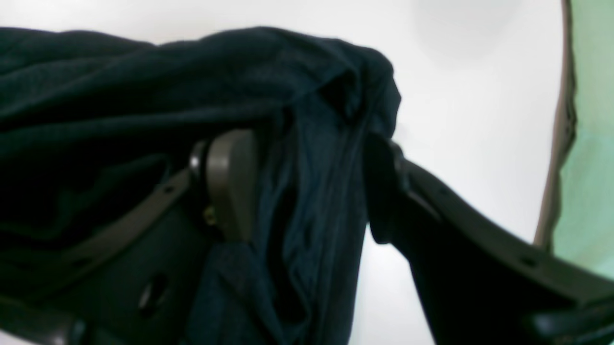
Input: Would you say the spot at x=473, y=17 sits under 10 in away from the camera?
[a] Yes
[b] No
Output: a
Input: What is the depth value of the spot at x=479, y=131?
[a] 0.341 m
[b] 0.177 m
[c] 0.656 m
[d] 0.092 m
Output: b
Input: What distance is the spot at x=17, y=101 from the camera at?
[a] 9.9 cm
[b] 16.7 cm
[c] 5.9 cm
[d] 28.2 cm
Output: a
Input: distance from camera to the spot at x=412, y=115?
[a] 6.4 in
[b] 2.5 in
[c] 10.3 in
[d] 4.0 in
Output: a
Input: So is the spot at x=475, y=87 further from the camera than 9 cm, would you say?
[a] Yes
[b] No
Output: a
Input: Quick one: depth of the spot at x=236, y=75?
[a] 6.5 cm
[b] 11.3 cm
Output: b
